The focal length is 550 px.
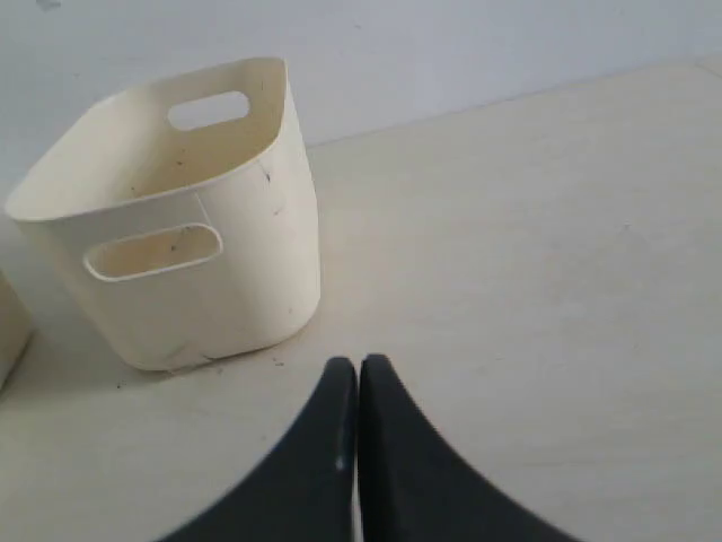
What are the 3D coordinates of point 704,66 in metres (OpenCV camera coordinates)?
(0.370, -0.195, 0.600)

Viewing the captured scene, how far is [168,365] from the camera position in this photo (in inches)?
15.30

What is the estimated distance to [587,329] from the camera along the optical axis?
34.4cm

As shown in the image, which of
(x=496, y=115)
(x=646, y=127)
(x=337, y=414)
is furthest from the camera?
(x=496, y=115)

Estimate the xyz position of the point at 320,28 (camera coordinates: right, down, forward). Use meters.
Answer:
(-0.039, -0.229, 0.585)

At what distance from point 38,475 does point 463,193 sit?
0.381m

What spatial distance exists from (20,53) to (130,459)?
18.55 inches

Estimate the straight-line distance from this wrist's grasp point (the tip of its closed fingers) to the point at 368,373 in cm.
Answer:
1.4

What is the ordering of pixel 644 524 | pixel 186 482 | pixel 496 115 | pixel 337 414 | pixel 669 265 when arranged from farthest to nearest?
1. pixel 496 115
2. pixel 669 265
3. pixel 186 482
4. pixel 644 524
5. pixel 337 414

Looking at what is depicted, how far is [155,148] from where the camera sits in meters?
0.530

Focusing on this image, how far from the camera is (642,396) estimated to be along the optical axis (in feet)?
0.976

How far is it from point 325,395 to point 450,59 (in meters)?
0.572

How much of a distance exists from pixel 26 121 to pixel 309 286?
17.97 inches

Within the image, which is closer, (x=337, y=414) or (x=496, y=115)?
(x=337, y=414)

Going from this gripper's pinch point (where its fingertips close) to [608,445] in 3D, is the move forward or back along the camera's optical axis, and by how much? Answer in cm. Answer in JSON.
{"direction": "forward", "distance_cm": 16.0}

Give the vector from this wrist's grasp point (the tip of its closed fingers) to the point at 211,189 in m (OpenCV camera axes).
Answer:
(-0.079, -0.064, 0.182)

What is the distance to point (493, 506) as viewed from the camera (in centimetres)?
6.6

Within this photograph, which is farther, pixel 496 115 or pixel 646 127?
pixel 496 115

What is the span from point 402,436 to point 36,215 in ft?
1.172

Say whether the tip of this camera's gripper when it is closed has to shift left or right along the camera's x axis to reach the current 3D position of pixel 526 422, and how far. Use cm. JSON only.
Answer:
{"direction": "right", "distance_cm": 9.0}

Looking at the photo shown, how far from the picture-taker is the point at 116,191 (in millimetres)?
482

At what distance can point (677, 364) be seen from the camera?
310 mm

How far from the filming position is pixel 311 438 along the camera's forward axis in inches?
3.33

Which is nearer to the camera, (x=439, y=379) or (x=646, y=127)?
(x=439, y=379)

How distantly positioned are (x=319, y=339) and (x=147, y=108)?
28.4 cm

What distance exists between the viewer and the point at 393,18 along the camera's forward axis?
22.88 inches

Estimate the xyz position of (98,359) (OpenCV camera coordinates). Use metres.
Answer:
(-0.197, 0.085, 0.425)
